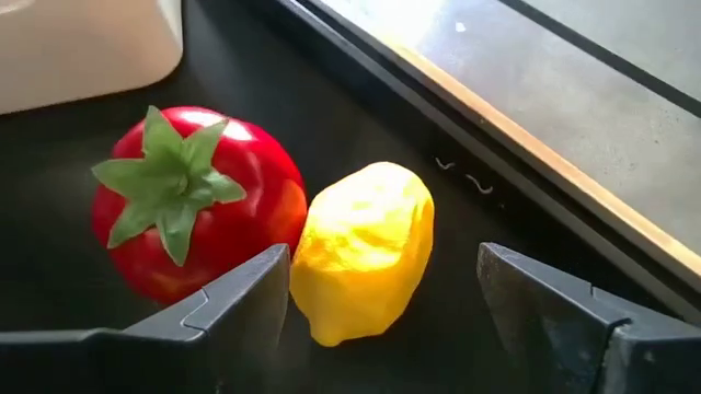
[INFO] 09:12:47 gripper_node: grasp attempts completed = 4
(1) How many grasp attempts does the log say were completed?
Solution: The log says 4 grasp attempts were completed.
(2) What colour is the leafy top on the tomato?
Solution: Green.
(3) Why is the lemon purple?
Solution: It's yellow, not purple.
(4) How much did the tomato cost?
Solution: I can't tell its price from a photo.
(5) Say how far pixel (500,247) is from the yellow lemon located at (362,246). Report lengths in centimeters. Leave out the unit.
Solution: 4.2
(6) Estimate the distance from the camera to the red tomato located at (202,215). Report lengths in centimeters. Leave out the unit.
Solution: 10.5
